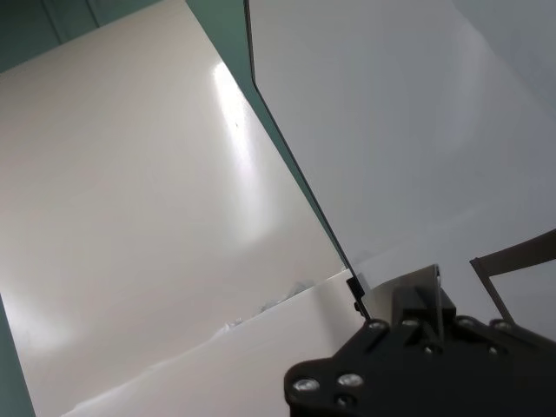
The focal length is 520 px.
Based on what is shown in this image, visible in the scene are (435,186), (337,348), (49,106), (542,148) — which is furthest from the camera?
(49,106)

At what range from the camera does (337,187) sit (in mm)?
773

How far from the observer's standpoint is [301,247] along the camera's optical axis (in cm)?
140.4

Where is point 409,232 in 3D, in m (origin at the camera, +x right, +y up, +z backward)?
(0.132, -0.018, -0.560)

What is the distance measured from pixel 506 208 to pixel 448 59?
10.4cm

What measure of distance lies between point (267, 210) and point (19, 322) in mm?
720

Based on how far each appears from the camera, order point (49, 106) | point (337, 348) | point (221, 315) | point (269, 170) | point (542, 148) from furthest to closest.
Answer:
point (49, 106), point (269, 170), point (221, 315), point (337, 348), point (542, 148)

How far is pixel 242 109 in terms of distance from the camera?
1.612 metres

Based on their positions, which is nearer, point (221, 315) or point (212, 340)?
point (212, 340)

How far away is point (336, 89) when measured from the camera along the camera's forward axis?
57.4cm

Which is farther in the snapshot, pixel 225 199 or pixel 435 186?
pixel 225 199

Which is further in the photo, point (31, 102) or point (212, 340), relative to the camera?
point (31, 102)

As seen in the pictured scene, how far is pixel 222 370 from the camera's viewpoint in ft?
3.768

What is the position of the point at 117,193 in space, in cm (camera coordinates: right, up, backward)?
(-48.9, 6.6, -153.8)

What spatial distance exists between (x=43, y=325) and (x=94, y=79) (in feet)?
2.637

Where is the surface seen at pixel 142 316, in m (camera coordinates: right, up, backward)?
(-0.371, -0.262, -1.373)

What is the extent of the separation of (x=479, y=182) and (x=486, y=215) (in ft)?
0.094

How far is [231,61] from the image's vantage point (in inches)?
66.87

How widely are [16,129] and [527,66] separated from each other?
68.01 inches

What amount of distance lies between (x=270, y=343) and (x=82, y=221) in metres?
0.709

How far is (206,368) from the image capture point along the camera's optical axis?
1157mm

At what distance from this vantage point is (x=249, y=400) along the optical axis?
3.657 ft

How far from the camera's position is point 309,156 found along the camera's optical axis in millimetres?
861
